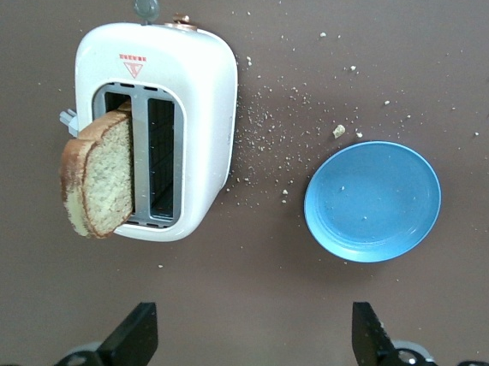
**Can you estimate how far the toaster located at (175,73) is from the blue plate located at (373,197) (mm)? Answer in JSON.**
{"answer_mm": 336}

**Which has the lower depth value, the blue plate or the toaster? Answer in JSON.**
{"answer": "toaster"}

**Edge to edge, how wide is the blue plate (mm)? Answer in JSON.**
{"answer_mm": 196}

